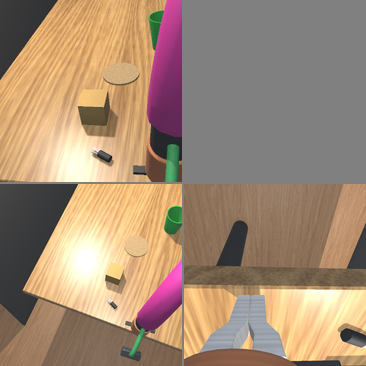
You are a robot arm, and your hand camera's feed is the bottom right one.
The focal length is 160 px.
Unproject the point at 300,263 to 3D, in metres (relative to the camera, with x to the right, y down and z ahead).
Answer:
(0.179, -0.085, 1.130)

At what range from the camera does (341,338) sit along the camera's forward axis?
16.3 centimetres

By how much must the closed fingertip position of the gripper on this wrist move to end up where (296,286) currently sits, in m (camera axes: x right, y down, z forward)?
(0.035, -0.011, 0.006)

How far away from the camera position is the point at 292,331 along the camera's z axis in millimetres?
162

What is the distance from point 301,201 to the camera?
0.879 m

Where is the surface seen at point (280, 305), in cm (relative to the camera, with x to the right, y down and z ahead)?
(0.4, 2.6, 13.6)

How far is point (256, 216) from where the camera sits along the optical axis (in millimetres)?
913

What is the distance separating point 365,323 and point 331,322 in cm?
3.7

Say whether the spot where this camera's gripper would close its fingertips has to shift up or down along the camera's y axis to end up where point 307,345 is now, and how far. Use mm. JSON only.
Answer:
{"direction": "down", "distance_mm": 61}

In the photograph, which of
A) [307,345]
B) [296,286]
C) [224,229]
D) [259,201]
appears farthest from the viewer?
[224,229]

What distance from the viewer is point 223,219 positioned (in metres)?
0.911

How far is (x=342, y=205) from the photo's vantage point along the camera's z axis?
906mm

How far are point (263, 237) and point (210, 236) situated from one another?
0.330 meters

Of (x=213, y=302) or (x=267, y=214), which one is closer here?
(x=213, y=302)

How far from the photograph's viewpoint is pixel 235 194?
0.838 metres

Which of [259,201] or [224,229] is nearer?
[259,201]

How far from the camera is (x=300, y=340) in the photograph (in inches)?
6.83

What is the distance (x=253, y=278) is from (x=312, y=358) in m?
0.142

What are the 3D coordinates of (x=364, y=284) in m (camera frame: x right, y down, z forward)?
(0.076, 0.008, 0.134)

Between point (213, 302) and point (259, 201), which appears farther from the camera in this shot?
point (259, 201)

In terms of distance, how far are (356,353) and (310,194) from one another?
0.856 meters

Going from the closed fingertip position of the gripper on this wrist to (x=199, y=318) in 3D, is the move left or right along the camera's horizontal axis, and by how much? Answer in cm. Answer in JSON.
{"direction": "left", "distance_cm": 5.0}

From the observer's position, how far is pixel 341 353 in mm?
198

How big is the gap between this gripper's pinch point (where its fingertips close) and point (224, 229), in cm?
92.4

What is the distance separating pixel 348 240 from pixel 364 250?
0.398 feet

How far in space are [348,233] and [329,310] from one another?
1.010m

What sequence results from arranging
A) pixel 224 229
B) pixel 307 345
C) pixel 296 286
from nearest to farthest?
1. pixel 296 286
2. pixel 307 345
3. pixel 224 229
